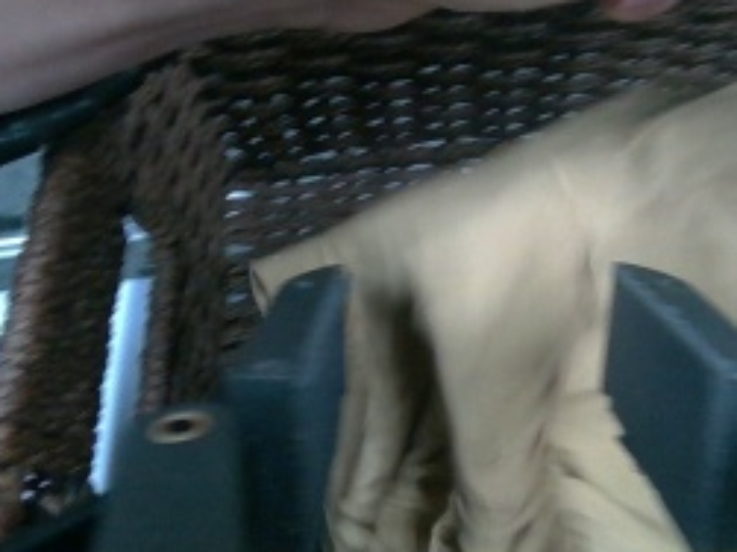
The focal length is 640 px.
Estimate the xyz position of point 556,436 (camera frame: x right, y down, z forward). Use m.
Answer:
(0.061, 0.052, 0.201)

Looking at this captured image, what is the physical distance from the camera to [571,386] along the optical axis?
0.211 m

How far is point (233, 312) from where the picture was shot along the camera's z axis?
25.1cm

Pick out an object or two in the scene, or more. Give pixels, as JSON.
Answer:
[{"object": "tan cloth", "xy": [488, 412]}]

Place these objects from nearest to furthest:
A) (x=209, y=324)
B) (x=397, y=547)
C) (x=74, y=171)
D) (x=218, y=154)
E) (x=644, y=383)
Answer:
(x=644, y=383) < (x=74, y=171) < (x=397, y=547) < (x=209, y=324) < (x=218, y=154)

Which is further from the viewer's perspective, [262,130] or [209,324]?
[262,130]

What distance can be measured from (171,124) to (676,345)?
0.609 ft

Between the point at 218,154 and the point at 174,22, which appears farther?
the point at 218,154

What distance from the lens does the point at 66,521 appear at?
67mm

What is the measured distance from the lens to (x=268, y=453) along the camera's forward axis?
75 mm

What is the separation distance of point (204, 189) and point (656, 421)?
194 millimetres

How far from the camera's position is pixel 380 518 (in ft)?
0.621

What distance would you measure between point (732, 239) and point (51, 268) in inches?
8.81

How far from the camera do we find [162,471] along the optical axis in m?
0.063

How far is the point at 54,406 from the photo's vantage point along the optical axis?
0.130 meters

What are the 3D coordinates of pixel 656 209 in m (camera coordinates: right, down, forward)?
(0.109, -0.025, 0.234)

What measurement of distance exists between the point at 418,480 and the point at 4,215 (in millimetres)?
1193

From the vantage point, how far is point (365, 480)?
7.48 inches
